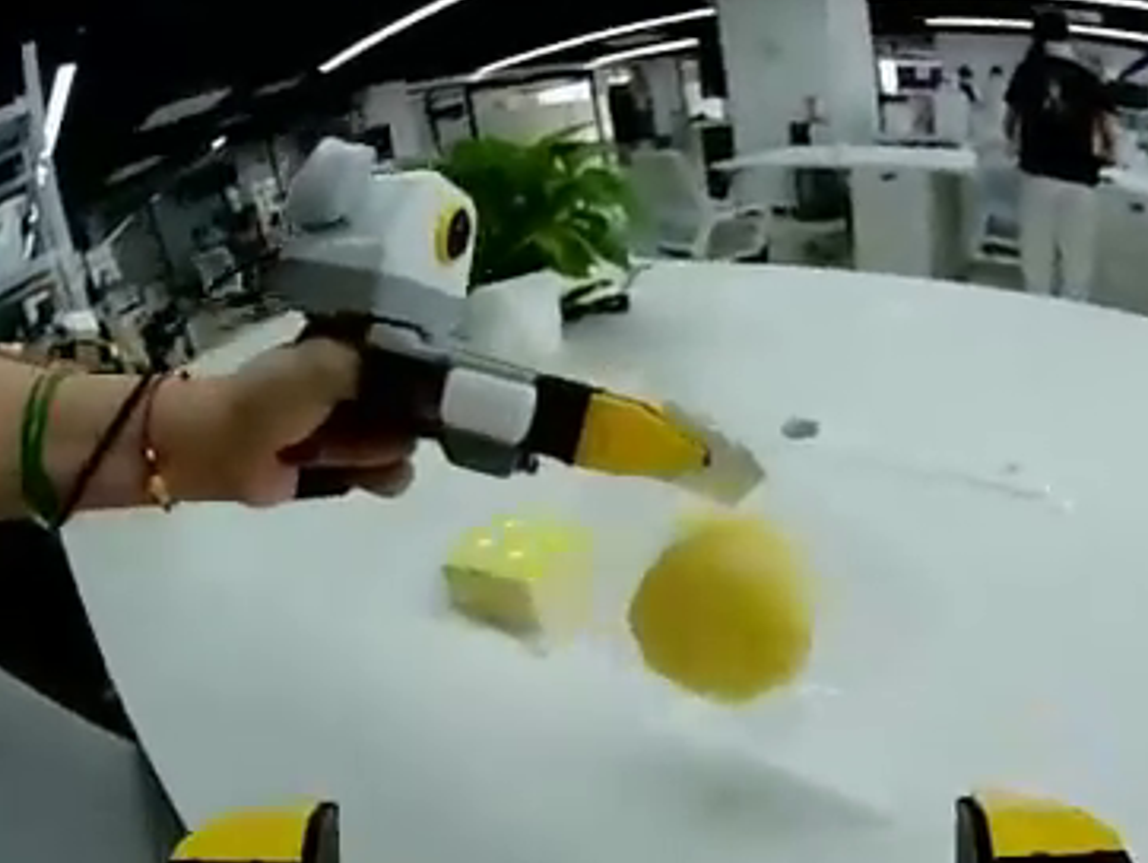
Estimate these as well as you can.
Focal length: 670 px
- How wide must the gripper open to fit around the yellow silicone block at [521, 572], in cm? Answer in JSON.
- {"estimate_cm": 10.7}
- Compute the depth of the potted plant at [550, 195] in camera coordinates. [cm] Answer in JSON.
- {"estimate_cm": 77.4}
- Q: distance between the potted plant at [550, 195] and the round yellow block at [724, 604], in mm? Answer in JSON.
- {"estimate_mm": 683}
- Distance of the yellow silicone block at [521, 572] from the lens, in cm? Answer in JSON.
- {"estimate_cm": 44.6}
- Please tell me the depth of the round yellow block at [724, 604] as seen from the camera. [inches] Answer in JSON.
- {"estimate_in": 10.9}
